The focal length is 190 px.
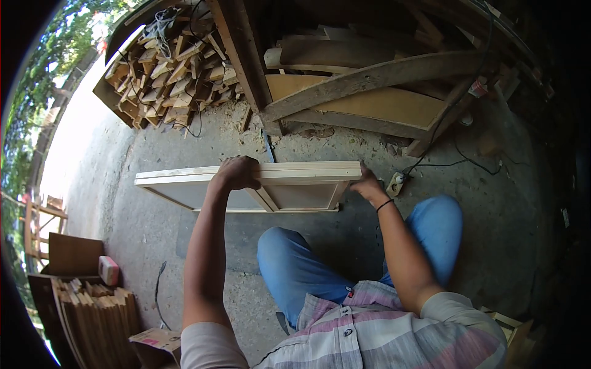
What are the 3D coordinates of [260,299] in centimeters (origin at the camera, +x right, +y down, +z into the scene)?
(-15.0, 48.9, 72.4)

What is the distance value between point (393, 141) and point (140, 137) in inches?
64.79

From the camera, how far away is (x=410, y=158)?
834 mm

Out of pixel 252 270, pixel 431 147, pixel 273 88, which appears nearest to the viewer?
pixel 273 88

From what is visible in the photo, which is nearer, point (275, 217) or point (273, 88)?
point (273, 88)

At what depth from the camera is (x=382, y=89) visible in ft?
1.667

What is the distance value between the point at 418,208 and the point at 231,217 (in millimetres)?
717

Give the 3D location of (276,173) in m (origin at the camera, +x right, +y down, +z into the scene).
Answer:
(-0.042, -0.031, 0.429)

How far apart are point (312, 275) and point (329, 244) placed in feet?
0.966

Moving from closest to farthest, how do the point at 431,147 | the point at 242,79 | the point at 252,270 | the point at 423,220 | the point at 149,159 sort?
the point at 423,220 → the point at 242,79 → the point at 252,270 → the point at 431,147 → the point at 149,159

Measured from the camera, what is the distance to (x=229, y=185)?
367 mm

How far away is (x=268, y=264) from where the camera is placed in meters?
0.522

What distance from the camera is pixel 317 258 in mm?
532

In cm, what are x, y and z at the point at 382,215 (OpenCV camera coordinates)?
(20.8, 6.7, 41.8)

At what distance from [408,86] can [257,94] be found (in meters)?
0.515

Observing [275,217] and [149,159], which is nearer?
[275,217]

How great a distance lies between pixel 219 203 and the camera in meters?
0.341

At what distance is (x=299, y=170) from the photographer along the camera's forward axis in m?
0.434

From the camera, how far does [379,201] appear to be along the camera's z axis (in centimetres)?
42.9

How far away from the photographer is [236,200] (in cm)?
77.7

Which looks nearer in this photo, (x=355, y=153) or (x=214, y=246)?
(x=214, y=246)

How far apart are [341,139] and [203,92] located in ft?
2.642

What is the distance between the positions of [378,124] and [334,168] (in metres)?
0.400
